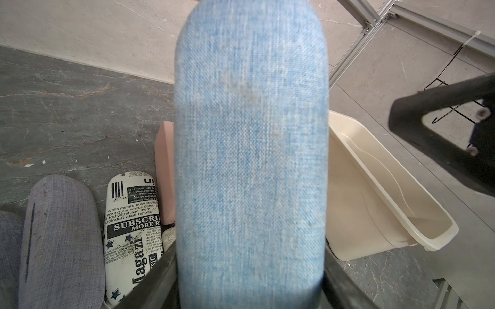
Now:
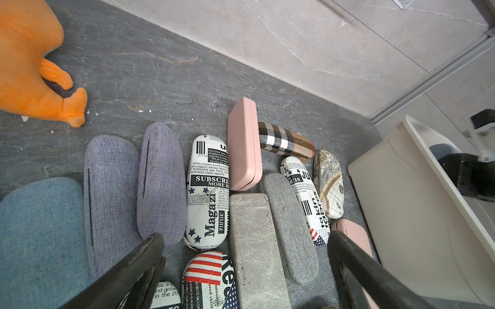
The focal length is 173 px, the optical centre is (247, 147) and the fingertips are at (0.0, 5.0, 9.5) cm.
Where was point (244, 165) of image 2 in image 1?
[171, 194]
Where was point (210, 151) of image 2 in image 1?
[130, 190]
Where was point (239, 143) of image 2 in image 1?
[165, 171]
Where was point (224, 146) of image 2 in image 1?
[149, 179]
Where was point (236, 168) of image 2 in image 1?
[165, 200]
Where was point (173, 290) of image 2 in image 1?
out of view
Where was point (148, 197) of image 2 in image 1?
[32, 279]
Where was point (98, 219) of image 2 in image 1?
out of view
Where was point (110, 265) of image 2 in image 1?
out of view
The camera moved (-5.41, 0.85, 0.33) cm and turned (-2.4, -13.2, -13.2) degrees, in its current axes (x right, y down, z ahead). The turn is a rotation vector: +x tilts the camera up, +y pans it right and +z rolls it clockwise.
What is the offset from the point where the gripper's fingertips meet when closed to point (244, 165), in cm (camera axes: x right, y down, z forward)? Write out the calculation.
Match in image 1: (171, 194)
Lens distortion: small
Corrected for the turn = (171, 194) rotated by (2.4, 13.2, 13.2) degrees = (208, 171)
Shift in x = 208 - 244 = -36 px
Pixels from centre = 208 - 247 = -39 px
Depth = (focal length * move right - pixels from centre * move ahead) / shift = (173 * (-5.41) - (-39) * 0.33) / (-36) = (-935.93 - (-12.87)) / (-36) = -923.06 / (-36) = 25.6 cm
Right of the camera ≈ -0.4 cm
Down from the camera ≈ 2.4 cm
From the fingertips = (right, down, depth) - fingertips = (-0.4, 2.4, 25.6) - (0.0, 5.0, 9.5) = (-0.4, -2.6, 16.1) cm
Would closing now pinch that exact spot? no
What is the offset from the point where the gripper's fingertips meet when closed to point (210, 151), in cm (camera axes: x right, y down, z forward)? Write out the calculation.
Match in image 1: (130, 190)
Lens distortion: small
Corrected for the turn = (130, 190) rotated by (2.4, 13.2, 13.2) degrees = (176, 158)
Shift in x = 176 - 210 = -34 px
Pixels from centre = 176 - 247 = -71 px
Depth = (focal length * move right - pixels from centre * move ahead) / shift = (173 * (-5.41) - (-71) * 0.33) / (-34) = (-935.93 - (-23.43)) / (-34) = -912.5 / (-34) = 26.8 cm
Right of the camera = (x - centre x) * depth / focal length = (210 - 247) * 26.8 / 173 = -5.7 cm
Down from the camera = (y - centre y) * depth / focal length = (151 - 147) * 26.8 / 173 = 0.6 cm
From the fingertips = (right, down, depth) - fingertips = (-5.7, 0.6, 26.8) - (0.0, 5.0, 9.5) = (-5.7, -4.4, 17.3) cm
Would closing now pinch that exact spot? no
